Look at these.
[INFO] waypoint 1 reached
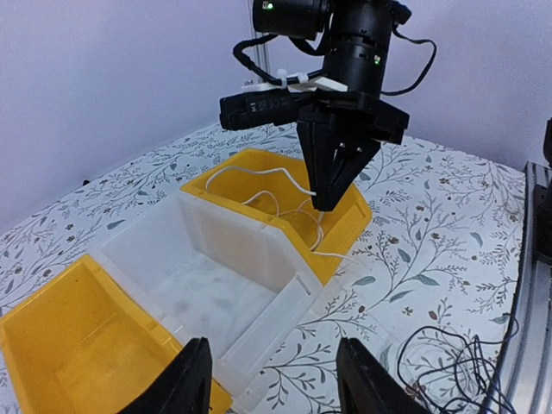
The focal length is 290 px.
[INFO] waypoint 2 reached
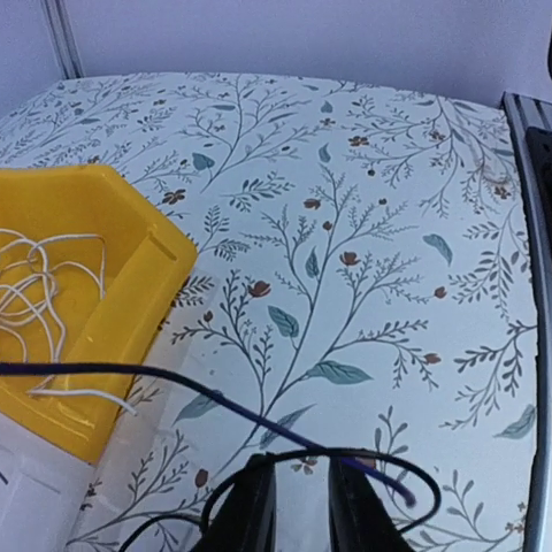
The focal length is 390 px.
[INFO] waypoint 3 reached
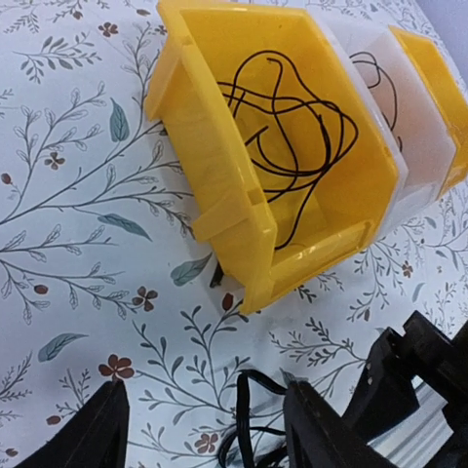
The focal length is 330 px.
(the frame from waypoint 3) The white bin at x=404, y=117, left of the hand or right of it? To grasp the white bin at x=404, y=117, the jaws have to slide right.
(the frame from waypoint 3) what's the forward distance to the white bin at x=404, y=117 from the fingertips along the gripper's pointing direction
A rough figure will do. The approach-axis offset between the TCP and the white bin at x=404, y=117 is 22 cm.
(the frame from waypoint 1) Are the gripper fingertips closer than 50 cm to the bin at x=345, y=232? Yes.
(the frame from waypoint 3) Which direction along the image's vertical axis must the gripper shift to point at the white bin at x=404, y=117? Pointing the TCP at the white bin at x=404, y=117 means moving it in the image up.
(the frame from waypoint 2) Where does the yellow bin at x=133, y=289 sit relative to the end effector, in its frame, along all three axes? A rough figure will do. Your fingertips get to the yellow bin at x=133, y=289 if you move the hand 8 cm to the left, 1 cm up and 8 cm forward.
